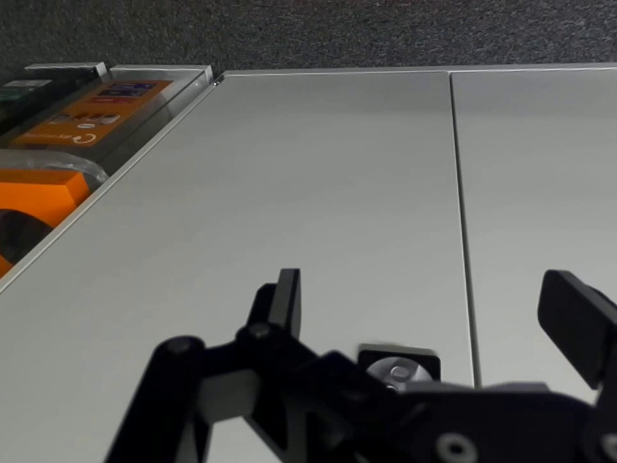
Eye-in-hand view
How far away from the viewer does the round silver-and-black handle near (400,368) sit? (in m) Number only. 0.442
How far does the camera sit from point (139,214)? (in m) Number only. 0.749
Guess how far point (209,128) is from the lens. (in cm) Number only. 99.1
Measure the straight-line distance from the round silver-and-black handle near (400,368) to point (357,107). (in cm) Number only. 69.4
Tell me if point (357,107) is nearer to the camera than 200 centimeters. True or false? True.
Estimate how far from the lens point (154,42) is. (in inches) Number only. 50.9
